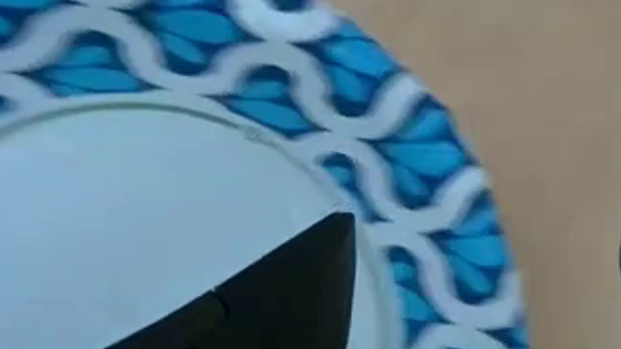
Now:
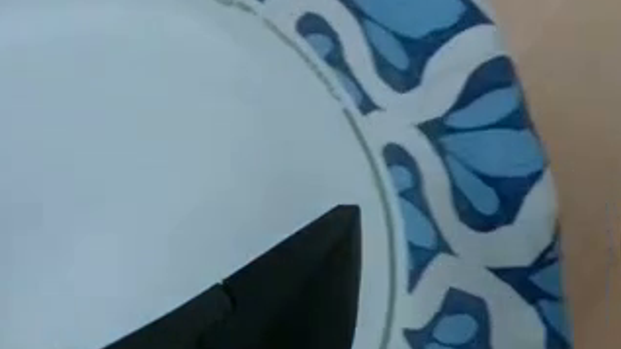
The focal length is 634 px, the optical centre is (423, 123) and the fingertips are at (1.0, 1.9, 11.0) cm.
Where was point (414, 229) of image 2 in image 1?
[409, 307]
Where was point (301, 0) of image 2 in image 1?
[332, 144]
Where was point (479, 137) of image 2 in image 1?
[474, 241]
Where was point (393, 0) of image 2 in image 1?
[417, 151]
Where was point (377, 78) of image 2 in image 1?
[392, 200]
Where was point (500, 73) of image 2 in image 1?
[485, 197]
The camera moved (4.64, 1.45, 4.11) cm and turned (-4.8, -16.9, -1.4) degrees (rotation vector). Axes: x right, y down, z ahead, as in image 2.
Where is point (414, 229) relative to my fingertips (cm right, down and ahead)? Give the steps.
In image 1: (409, 307)
Lens distortion: small
Without the rotation = (409, 307) rotated by (4.8, 16.9, 1.4) degrees = (595, 258)
Disparity in x = 595 - 414 = 181 px
Pixels from centre = 595 - 423 = 172 px
Depth = (focal length * move right - pixels from centre * move ahead) / disparity = (634 * 4.64 - 172 * 4.11) / 181 = (2941.76 - 706.92) / 181 = 2234.84 / 181 = 12.3 cm
Right of the camera = (x - centre x) * depth / focal length = (414 - 423) * 12.3 / 634 = -0.2 cm
Down from the camera = (y - centre y) * depth / focal length = (229 - 123) * 12.3 / 634 = 2.1 cm
Offset = (right, down, depth) - fingertips = (-0.2, 2.1, 12.3) - (1.0, 1.9, 11.0) = (-1.2, 0.2, 1.3) cm
Between the fingers? maybe
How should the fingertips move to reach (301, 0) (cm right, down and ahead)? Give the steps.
In image 1: (332, 144)
Lens distortion: small
Without the rotation = (332, 144) rotated by (4.8, 16.9, 1.4) degrees = (521, 91)
Disparity in x = 521 - 301 = 220 px
Pixels from centre = 521 - 423 = 98 px
Depth = (focal length * move right - pixels from centre * move ahead) / disparity = (634 * 4.64 - 98 * 4.11) / 220 = (2941.76 - 402.78) / 220 = 2538.98 / 220 = 11.5 cm
Right of the camera = (x - centre x) * depth / focal length = (301 - 423) * 11.5 / 634 = -2.2 cm
Down from the camera = (y - centre y) * depth / focal length = (0 - 123) * 11.5 / 634 = -2.2 cm
Offset = (right, down, depth) - fingertips = (-2.2, -2.2, 11.5) - (1.0, 1.9, 11.0) = (-3.2, -4.1, 0.5) cm
Between the fingers? no
